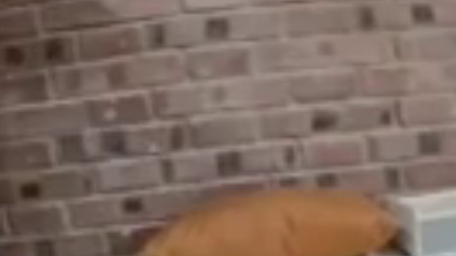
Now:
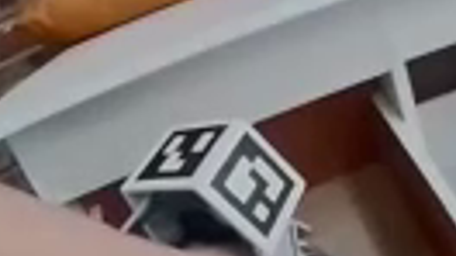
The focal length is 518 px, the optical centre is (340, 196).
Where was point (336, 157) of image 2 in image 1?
out of view
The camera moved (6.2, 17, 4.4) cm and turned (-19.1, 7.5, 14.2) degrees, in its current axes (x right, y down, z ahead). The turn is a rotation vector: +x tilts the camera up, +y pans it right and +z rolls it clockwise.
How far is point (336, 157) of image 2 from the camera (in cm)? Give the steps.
Same point in image 1: out of view, so can't triangulate
Depth ≈ 53.6 cm
